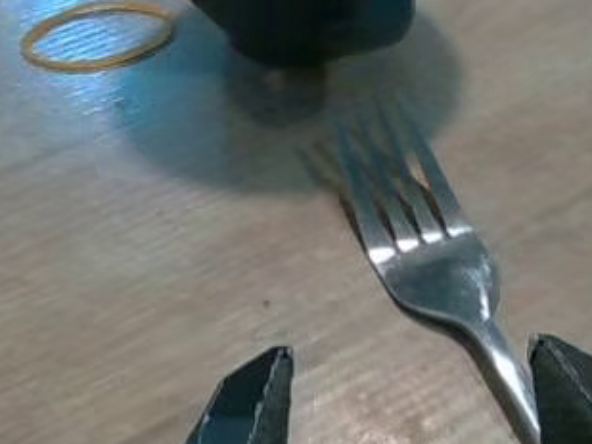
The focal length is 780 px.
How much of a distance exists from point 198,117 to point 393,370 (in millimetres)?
91

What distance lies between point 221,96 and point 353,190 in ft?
0.18

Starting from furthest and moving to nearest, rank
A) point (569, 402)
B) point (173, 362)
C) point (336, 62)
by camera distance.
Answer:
point (336, 62) → point (173, 362) → point (569, 402)

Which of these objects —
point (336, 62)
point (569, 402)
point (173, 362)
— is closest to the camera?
point (569, 402)

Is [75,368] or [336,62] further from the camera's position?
[336,62]

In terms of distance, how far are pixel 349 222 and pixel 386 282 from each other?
0.02m

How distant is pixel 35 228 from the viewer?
0.18 m

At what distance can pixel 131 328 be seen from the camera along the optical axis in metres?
0.16

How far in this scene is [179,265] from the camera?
17.4 centimetres

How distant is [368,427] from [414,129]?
82mm

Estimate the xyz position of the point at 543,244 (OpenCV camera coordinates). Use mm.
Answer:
(55, 5, 169)

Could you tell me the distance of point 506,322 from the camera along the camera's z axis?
0.518ft

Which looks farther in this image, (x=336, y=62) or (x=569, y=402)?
(x=336, y=62)

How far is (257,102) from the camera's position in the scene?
0.21m

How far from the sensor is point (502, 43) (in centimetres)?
22.1

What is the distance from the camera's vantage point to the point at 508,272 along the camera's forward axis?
0.540 ft

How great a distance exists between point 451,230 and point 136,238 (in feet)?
0.23

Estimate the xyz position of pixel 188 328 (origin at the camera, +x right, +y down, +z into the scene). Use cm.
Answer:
(-2.2, 2.2, 16.2)

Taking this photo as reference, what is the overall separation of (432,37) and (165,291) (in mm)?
112

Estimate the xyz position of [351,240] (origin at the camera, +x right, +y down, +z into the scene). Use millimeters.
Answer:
(13, 4, 177)

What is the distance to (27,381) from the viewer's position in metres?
0.15

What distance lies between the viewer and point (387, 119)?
200 millimetres
